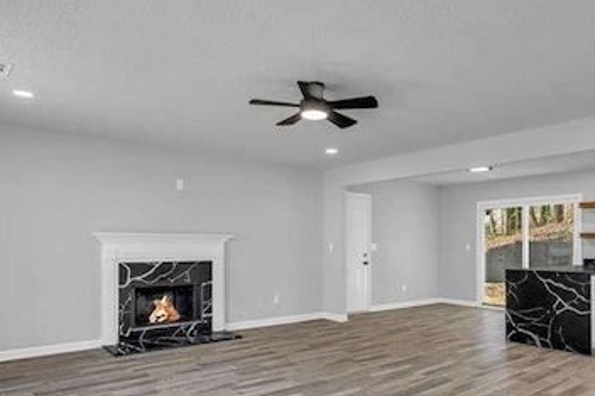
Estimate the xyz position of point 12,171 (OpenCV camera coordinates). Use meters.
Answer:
(-2.96, -0.25, 5.27)

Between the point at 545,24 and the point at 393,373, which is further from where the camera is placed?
the point at 393,373

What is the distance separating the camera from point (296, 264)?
732 centimetres

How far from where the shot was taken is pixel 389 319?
24.7ft

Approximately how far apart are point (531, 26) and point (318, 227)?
17.1 feet

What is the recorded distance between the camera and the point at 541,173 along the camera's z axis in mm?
7741

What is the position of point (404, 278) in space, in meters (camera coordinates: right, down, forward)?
(2.09, 1.57, 9.05)

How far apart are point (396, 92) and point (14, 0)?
258 cm

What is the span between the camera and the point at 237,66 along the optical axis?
3.46 meters

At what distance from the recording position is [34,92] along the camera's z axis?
164 inches

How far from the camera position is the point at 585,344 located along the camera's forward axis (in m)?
4.94

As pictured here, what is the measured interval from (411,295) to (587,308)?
169 inches

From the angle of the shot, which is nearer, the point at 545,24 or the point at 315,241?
the point at 545,24

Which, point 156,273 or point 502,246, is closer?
point 156,273

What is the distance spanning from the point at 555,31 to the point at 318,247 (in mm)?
5287

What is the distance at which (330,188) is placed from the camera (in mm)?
7624

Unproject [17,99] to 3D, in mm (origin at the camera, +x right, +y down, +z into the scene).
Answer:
(-2393, -829, 4387)

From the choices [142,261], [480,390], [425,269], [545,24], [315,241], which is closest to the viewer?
[545,24]

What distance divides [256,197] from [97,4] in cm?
445

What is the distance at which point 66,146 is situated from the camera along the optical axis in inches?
220

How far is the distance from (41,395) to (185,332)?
234 centimetres

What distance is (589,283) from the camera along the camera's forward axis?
5022mm

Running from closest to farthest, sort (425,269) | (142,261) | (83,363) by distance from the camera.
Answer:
1. (83,363)
2. (142,261)
3. (425,269)
